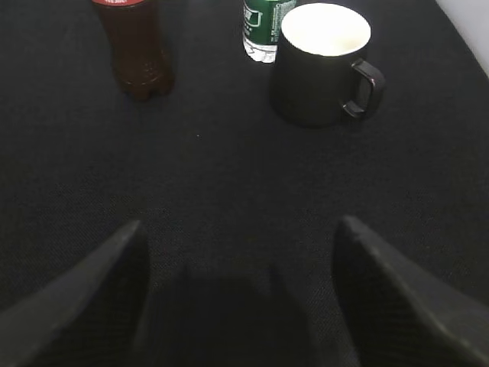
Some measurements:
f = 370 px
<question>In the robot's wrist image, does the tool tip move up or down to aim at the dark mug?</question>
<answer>up</answer>
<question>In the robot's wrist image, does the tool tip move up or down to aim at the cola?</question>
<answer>up</answer>
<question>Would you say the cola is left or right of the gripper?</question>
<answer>left</answer>
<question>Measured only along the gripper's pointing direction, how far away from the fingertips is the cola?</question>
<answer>10.6 in</answer>
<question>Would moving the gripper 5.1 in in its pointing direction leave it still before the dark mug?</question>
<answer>yes</answer>
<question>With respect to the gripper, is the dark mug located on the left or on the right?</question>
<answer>right</answer>
